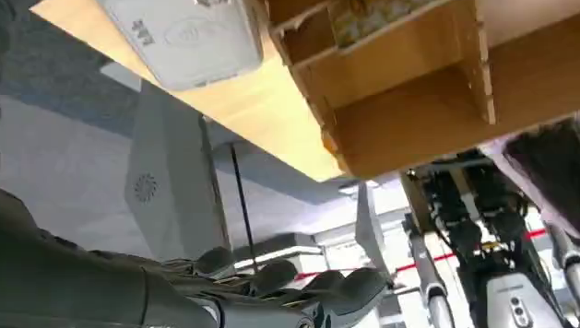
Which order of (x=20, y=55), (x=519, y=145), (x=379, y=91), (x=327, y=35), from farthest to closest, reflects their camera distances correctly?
(x=20, y=55), (x=519, y=145), (x=379, y=91), (x=327, y=35)

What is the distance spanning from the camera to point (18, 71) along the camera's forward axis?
133.9 cm

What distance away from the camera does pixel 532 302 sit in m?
1.646

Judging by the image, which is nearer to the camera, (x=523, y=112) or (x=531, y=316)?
(x=523, y=112)

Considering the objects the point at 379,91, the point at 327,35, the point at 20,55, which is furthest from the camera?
the point at 20,55

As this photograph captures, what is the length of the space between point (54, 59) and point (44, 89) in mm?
192

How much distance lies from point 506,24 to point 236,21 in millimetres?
175

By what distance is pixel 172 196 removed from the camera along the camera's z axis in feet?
3.928

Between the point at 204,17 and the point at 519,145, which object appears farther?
the point at 519,145

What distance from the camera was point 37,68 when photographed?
1.349 meters

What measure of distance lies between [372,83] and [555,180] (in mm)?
790

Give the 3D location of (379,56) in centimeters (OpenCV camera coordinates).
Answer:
(6.0, -7.2, 27.8)

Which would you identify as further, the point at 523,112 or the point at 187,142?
the point at 187,142

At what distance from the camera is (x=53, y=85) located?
1.450 m

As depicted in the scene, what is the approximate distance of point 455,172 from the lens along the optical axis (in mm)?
2020

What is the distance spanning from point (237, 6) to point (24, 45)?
1322 millimetres

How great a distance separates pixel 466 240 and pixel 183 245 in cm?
124.7

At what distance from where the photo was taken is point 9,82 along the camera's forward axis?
1.375m

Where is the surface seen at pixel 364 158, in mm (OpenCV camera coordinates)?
(53, -4, 291)

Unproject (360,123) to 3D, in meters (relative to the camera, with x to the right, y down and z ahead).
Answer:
(0.051, -0.030, 0.299)

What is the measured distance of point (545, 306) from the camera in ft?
5.409

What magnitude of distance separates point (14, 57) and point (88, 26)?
51.05 inches

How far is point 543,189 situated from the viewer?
0.916 metres
